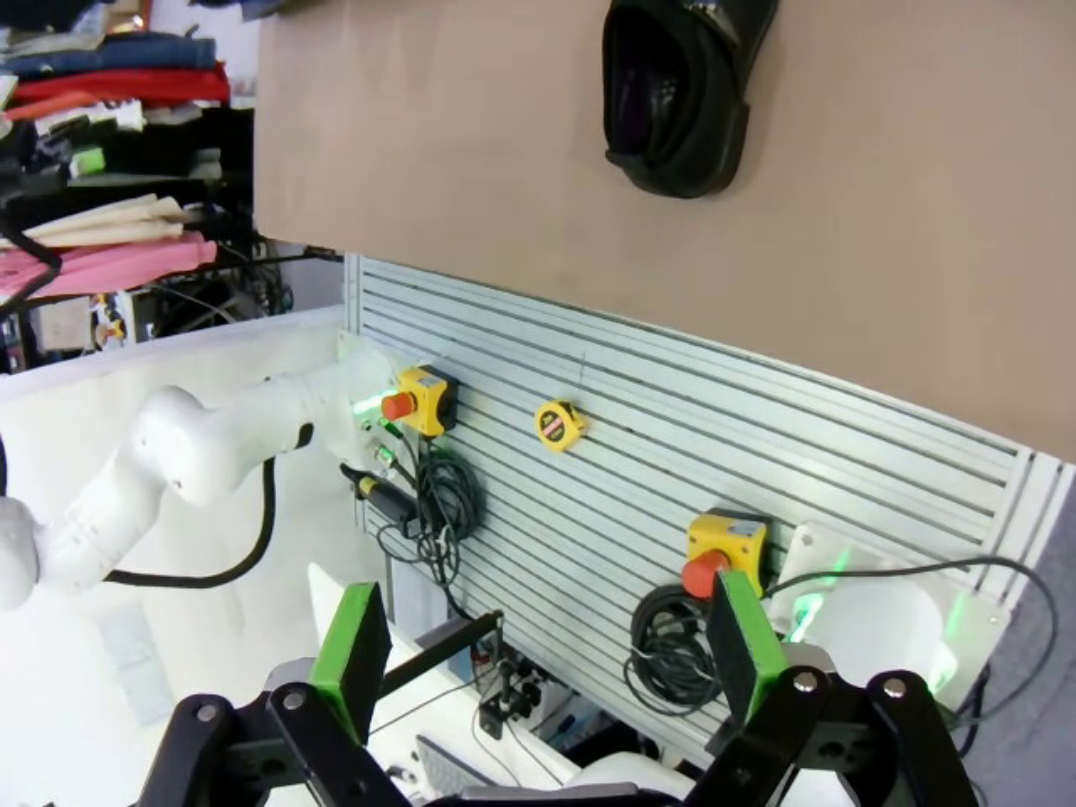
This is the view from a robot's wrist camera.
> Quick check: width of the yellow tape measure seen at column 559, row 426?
approx. 0.061 m
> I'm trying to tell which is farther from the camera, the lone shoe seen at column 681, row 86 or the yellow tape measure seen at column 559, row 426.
the yellow tape measure
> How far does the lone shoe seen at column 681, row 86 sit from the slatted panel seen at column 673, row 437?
approx. 0.397 m
